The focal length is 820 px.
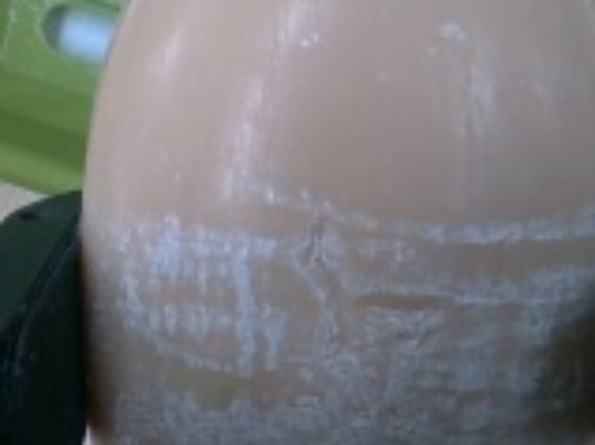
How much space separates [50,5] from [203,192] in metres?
0.119

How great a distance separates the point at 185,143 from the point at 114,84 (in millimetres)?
11

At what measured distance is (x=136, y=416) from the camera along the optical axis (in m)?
0.072

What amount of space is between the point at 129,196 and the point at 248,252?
0.012 m

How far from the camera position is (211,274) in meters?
0.066

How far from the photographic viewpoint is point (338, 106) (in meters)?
0.065

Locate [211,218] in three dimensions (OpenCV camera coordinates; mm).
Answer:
(-7, 0, 66)

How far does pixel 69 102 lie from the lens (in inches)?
6.61

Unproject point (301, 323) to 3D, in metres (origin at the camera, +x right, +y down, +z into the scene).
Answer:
(0.000, 0.008, 0.067)

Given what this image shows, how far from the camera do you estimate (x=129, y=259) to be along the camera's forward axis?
0.069m

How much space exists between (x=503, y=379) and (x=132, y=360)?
0.032 metres

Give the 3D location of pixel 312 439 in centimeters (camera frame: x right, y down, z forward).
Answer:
(0.1, 1.8, 6.9)

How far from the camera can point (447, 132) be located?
6.6 centimetres

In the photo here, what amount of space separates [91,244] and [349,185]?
0.025 metres

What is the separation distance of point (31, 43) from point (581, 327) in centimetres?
13.3

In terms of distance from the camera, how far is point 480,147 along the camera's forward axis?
67 mm

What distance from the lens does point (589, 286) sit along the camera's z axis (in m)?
0.074

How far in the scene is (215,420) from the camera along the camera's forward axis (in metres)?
0.069
